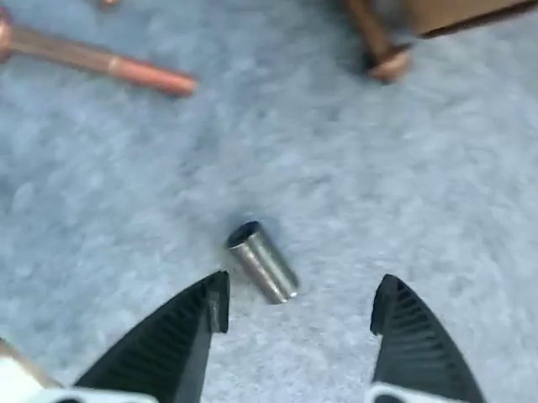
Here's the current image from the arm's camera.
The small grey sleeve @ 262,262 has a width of 2 cm.
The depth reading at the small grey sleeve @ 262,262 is 16 cm.
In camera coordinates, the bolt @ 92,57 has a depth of 14 cm.
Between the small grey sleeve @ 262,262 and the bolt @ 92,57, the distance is 10 cm.
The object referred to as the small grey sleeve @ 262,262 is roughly 4 cm long.
